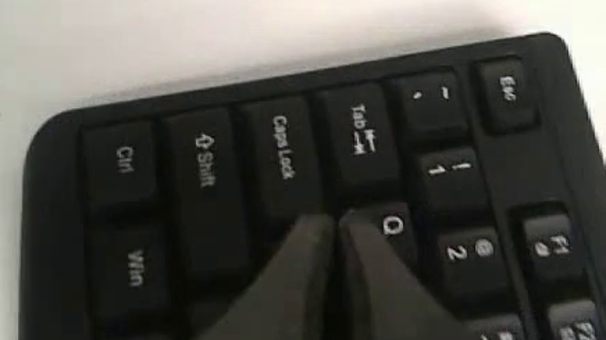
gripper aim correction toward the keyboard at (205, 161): 31 mm left / 3 mm up
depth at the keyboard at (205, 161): 166 mm
